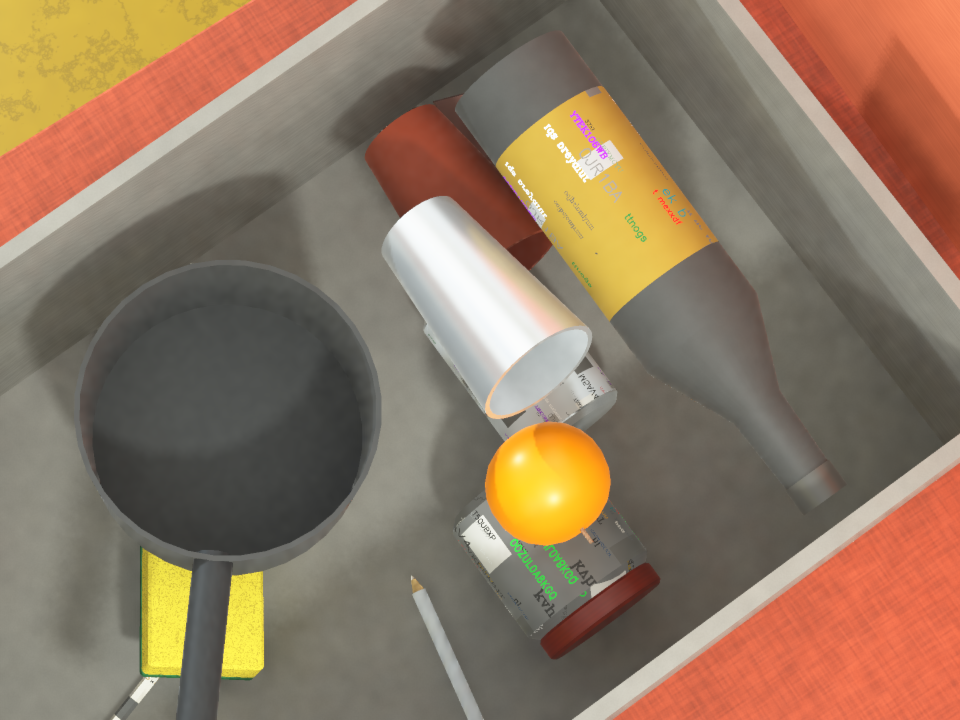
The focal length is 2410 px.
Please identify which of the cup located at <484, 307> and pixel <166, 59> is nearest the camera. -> The cup located at <484, 307>, by the look of it.
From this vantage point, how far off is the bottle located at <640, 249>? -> The depth is 1.32 m.
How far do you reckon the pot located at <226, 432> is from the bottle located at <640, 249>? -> Straight line: 0.28 m.
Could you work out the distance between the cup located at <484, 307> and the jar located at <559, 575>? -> I get 0.19 m.
